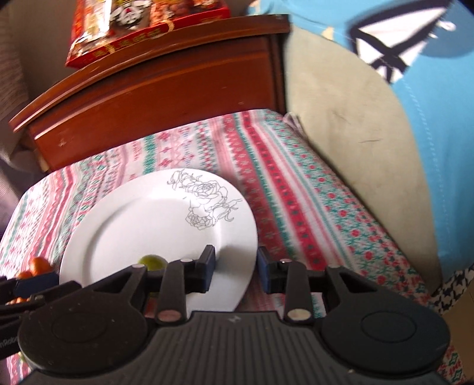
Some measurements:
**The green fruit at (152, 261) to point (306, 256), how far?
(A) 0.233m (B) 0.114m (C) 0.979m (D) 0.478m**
(B) 0.114m

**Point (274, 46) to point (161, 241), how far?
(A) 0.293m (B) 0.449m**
(A) 0.293m

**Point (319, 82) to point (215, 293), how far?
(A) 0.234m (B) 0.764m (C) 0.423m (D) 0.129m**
(A) 0.234m

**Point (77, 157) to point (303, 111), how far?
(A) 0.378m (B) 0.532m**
(A) 0.378m

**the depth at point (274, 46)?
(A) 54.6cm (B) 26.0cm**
(B) 26.0cm

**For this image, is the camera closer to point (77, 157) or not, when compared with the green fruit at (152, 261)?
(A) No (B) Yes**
(A) No

